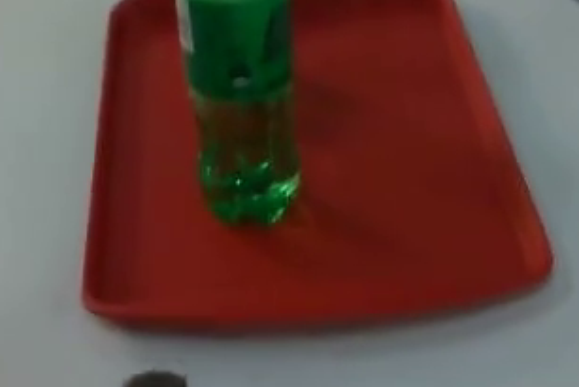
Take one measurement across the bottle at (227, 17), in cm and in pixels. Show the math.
Physical size ≈ 5.7 cm
Edges: (180, 20), (289, 15)
Size in the image = √((289 - 180)² + (20 - 15)²) = 109 px
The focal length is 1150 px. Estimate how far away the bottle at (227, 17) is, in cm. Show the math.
Distance from the camera = focal length · physical size / size in the image = 1150 · 5.7 / 109 = 60.1 cm
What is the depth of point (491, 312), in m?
0.61
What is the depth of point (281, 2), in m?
0.59
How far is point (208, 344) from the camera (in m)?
0.60
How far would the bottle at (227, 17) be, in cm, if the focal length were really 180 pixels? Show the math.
Distance from the camera = focal length · physical size / size in the image = 180 · 5.7 / 109 = 9.4 cm
